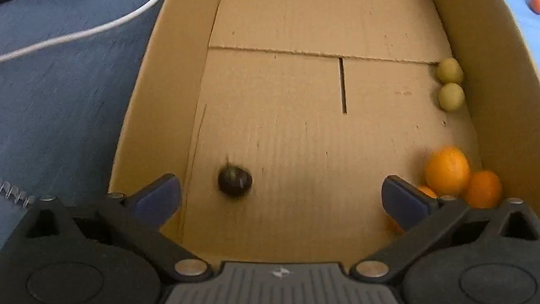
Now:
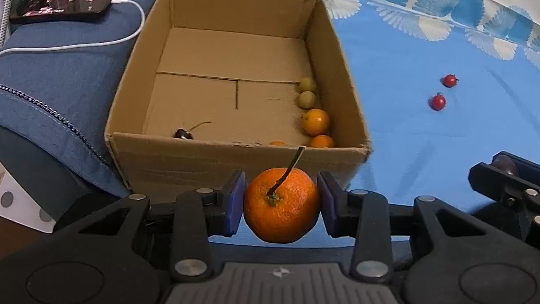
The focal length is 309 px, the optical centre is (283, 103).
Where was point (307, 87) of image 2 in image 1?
[453, 75]
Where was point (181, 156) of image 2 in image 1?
hidden
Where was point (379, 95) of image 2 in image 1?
hidden
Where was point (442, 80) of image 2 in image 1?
out of view
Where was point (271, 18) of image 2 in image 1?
out of view
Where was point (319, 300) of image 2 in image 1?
on the gripper
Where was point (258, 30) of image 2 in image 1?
out of view
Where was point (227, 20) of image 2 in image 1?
out of view
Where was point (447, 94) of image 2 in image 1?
out of view
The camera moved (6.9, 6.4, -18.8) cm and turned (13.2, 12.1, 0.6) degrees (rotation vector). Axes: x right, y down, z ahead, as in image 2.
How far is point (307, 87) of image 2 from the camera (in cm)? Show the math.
Same point in image 1: (453, 75)
Lens distortion: too large to triangulate
Depth by eye ≈ 49.2 cm
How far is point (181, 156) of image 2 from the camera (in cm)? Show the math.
Same point in image 1: hidden, so can't triangulate
Depth by eye ≈ 29.6 cm
